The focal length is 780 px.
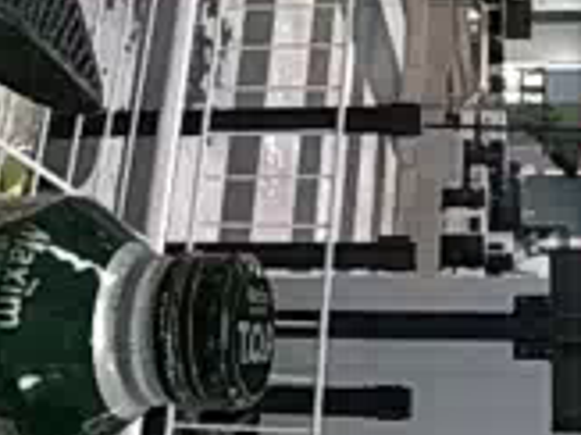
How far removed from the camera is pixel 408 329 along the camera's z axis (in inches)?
51.17

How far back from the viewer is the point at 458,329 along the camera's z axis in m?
1.273

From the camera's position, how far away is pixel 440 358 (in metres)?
2.007

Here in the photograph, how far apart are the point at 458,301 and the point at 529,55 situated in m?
8.174

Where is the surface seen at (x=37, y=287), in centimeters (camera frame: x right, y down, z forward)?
(-5.2, 1.5, 17.2)

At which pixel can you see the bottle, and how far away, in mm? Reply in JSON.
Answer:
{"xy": [19, 333], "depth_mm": 168}

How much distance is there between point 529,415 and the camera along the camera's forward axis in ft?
6.208

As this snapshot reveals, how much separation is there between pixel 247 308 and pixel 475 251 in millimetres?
9045

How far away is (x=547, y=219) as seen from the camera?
28.994 feet

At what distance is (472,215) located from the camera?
29.471ft

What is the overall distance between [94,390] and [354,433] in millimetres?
1927

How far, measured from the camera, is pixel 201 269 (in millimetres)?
183

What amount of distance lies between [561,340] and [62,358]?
116.4 cm

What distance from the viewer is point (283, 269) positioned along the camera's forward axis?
5.570 ft

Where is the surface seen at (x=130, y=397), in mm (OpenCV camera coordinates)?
(-36, 41, 181)
